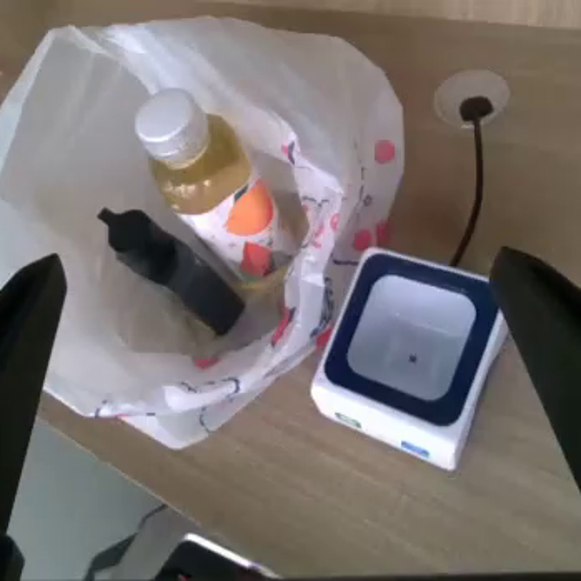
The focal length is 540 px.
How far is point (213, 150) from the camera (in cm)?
32.3
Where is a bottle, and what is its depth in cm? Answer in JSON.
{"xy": [210, 183], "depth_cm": 33.1}
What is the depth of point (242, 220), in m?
0.364
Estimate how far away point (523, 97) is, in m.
0.441
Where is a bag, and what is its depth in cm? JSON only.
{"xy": [295, 89], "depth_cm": 36.3}
